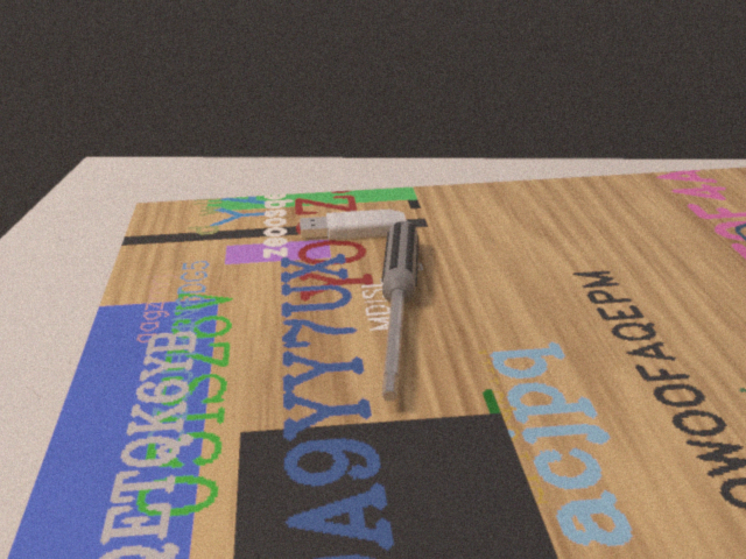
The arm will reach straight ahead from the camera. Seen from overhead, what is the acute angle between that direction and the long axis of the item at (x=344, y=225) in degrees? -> 84
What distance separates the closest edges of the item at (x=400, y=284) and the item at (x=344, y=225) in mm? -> 7
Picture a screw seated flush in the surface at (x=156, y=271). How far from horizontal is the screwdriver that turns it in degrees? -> 90
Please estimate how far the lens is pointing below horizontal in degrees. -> 29
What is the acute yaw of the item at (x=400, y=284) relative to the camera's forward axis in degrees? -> 4
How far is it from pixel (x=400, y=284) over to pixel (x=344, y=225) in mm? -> 64
